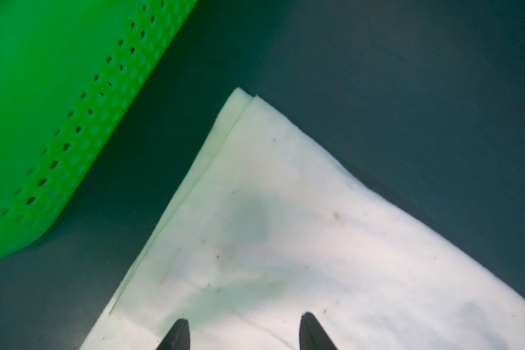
Input: left or right for the bright green perforated basket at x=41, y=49
Output: I'm going with left.
Input: Relative to the gripper, how far over to the left or right is the white cloth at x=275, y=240 (millimetres)?
Output: Close to 23 mm to the right.
Input: How far above or below the gripper's pointing line does the bright green perforated basket sit in the in-hand camera (millimetres)?
Output: About 91 mm up.
